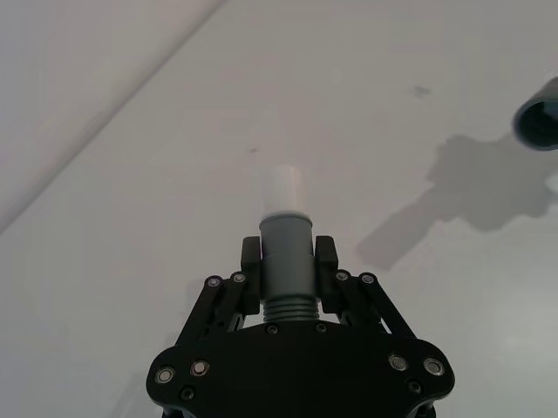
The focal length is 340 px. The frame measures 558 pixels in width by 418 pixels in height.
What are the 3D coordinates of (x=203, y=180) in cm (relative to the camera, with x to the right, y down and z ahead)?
(-7.1, -2.8, 32.6)

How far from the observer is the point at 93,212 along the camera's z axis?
1.015 feet

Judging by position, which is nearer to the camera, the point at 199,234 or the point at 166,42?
the point at 199,234

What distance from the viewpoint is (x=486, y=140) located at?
31.9 cm

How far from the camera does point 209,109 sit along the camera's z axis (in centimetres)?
38.4

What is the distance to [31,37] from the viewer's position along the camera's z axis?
32.8cm

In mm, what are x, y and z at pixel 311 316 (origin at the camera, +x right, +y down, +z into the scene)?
(13, 43, 137)

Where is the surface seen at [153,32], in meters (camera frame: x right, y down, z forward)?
(-0.170, -0.241, 0.461)

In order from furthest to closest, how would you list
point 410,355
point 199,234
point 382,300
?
point 199,234
point 382,300
point 410,355

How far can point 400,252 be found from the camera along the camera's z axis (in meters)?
0.282

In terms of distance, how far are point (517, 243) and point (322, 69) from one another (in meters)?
0.283

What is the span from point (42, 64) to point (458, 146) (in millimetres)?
420

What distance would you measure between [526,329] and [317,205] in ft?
0.595

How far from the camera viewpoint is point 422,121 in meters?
0.345

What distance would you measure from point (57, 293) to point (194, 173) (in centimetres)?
15.2

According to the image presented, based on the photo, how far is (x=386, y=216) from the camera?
30.0 centimetres

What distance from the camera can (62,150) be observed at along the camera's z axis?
0.360 metres

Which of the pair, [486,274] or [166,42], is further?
[166,42]

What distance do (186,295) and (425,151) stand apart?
25.3 cm

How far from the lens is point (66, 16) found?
0.353m

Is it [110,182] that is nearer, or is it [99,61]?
[110,182]

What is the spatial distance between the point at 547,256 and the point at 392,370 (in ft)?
0.795

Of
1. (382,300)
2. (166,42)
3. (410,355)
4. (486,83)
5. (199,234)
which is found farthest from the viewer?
(166,42)
